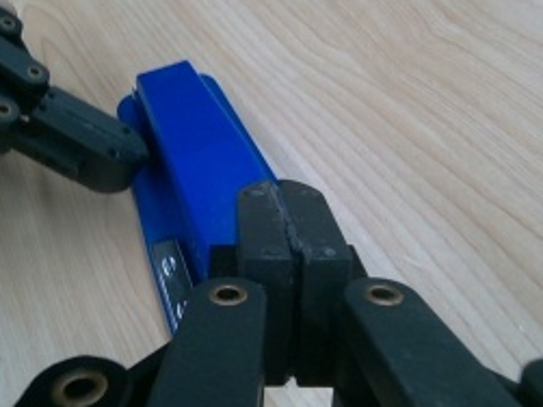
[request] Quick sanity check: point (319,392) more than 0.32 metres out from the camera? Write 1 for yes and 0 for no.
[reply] 0
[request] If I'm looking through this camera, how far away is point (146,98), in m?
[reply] 0.173 metres from the camera.
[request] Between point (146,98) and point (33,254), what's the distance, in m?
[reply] It comes to 0.073 metres.
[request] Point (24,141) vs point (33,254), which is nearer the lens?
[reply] Point (24,141) sits closer.
